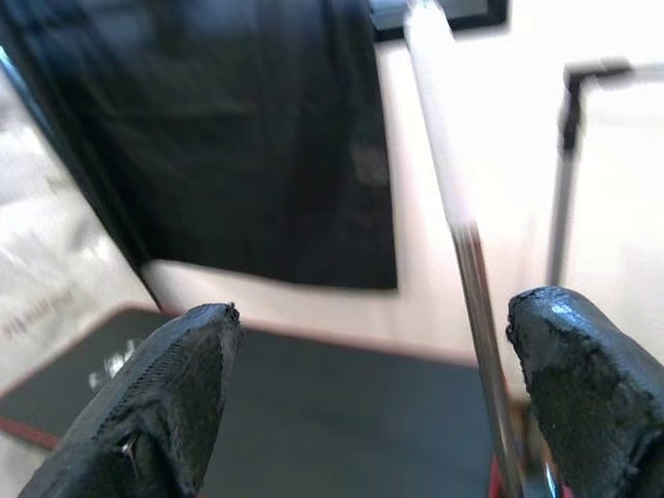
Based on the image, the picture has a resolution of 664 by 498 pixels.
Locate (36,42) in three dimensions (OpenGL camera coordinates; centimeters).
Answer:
(-57.4, 39.2, -81.0)

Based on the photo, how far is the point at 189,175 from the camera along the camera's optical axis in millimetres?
847

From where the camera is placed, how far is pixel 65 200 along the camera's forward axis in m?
0.84

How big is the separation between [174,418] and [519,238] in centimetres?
75.1

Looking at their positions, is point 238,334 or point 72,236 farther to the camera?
point 72,236

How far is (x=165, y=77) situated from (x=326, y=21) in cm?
33.1

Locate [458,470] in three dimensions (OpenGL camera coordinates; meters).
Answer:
(0.122, -0.221, -0.410)

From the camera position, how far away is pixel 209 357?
8.5 centimetres

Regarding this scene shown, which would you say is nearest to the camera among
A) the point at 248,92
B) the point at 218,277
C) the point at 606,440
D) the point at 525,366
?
the point at 606,440

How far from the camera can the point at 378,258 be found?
2.599 feet

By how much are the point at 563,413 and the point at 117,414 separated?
0.259 feet

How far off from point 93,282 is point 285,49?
611mm

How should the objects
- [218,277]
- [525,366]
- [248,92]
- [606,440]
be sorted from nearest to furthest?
[606,440] → [525,366] → [248,92] → [218,277]

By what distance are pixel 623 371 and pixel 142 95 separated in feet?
2.92

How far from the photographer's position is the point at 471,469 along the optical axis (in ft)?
1.34

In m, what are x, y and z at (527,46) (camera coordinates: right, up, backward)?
(0.273, 0.279, -0.587)

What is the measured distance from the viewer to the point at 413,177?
2.390 ft

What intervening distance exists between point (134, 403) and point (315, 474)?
42.5 cm

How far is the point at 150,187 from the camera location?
2.938 feet

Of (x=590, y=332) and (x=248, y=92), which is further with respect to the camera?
(x=248, y=92)

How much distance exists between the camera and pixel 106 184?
0.90m

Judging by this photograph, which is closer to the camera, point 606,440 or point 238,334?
point 606,440

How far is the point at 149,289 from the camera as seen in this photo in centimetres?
98.6
